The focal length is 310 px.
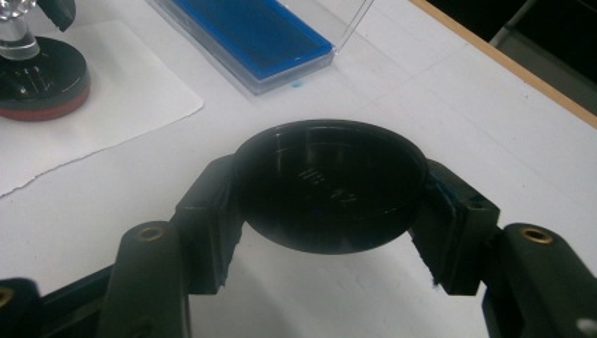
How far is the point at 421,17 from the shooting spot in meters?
0.386

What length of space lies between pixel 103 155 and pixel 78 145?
0.014 meters

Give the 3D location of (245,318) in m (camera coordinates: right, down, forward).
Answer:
(-0.023, 0.066, 0.133)

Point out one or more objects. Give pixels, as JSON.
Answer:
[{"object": "round black disc", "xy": [331, 185]}]

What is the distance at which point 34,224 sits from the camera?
13.2 cm

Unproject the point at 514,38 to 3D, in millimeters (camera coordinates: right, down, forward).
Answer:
(964, -579, 1351)

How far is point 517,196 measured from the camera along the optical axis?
231mm

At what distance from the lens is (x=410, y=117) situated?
0.253m

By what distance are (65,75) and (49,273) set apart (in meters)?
0.100

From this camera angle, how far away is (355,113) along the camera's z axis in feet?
0.776

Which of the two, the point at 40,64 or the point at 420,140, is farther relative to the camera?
the point at 420,140

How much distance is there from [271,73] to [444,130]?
15.2 cm

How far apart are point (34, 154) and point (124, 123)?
4.4 cm

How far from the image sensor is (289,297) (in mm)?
143

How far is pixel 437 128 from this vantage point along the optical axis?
0.254 meters

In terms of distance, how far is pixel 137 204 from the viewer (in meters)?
0.149

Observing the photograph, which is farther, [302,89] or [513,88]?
[513,88]

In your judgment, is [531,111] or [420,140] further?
[531,111]
